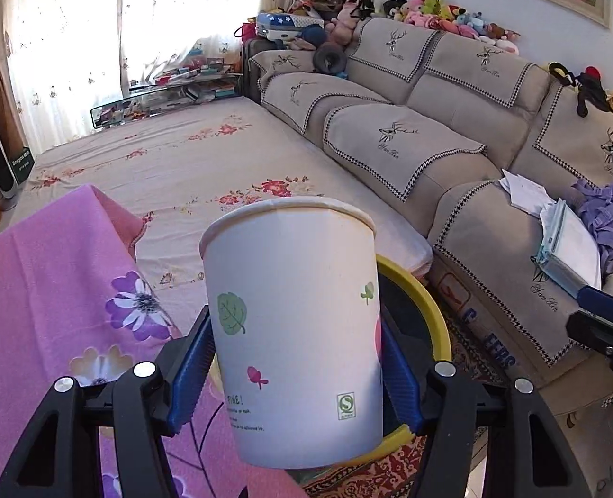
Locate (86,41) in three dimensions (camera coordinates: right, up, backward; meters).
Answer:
(-1.764, 1.683, -1.383)

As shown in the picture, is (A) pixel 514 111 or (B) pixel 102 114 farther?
(B) pixel 102 114

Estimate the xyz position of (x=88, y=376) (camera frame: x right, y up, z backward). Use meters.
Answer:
(-0.158, -0.096, -0.155)

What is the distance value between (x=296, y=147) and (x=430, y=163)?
785mm

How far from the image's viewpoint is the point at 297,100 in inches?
58.78

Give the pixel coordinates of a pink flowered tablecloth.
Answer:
(23,308)

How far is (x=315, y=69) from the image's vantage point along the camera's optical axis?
70.33 inches

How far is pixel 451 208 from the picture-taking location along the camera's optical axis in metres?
0.884

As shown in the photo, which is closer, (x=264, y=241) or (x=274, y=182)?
(x=264, y=241)

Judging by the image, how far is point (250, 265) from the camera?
0.089 metres

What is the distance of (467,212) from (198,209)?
984 mm

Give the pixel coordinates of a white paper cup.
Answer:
[292, 321]

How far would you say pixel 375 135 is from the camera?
44.33 inches

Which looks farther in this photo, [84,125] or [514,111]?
[84,125]

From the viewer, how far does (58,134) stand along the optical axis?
5.532 ft

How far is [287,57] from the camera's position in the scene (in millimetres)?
1704

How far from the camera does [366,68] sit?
1.676 m

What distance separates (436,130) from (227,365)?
1.350 meters

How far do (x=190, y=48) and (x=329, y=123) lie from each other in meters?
1.732
